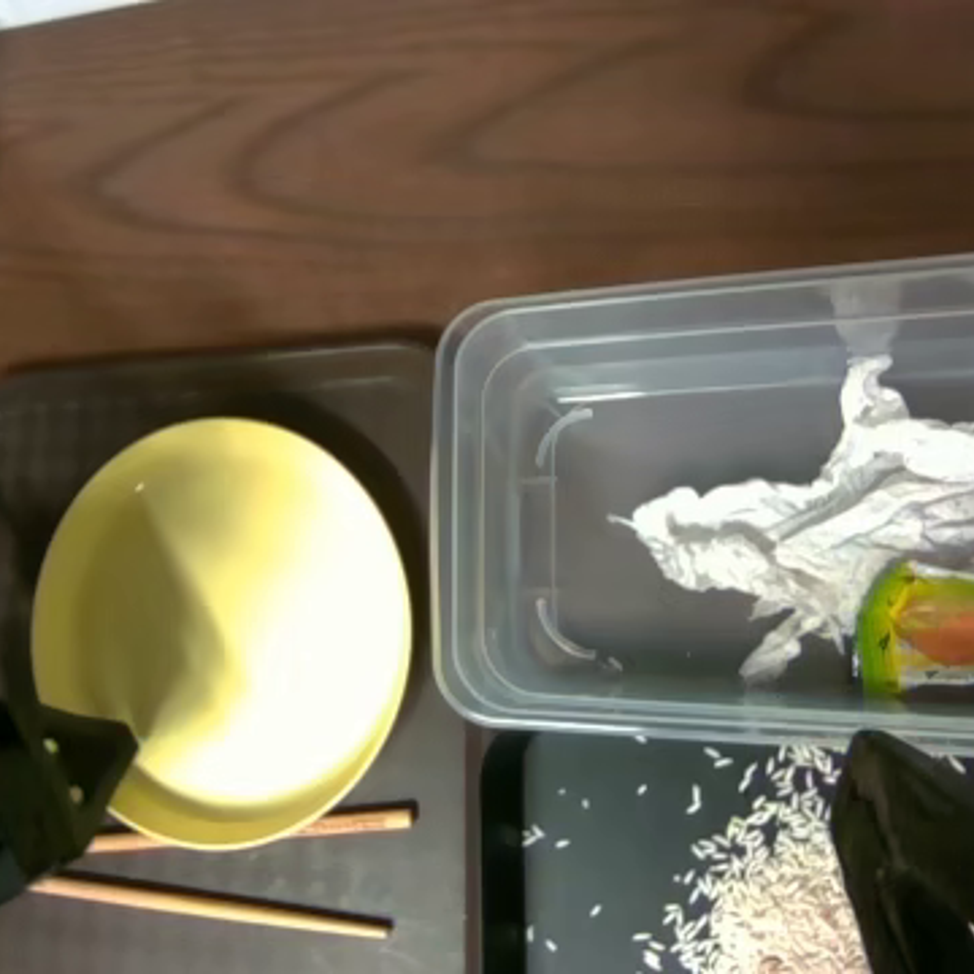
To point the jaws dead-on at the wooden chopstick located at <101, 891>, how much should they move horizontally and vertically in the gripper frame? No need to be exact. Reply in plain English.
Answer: It needs 13 centimeters to the left and 27 centimeters down.
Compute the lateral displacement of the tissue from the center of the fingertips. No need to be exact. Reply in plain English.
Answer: Close to 19 centimeters to the right.
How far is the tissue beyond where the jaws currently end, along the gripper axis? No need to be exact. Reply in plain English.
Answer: 20 centimeters forward.
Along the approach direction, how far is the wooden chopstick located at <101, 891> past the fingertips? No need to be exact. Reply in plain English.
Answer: 21 centimeters ahead.
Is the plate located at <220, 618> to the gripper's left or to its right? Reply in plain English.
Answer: It's left for the plate located at <220, 618>.
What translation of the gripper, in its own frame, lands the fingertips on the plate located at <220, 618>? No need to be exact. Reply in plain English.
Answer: Measured from the fingertips in the tool frame, the plate located at <220, 618> lies 8 centimeters to the left, 15 centimeters down and 27 centimeters forward.
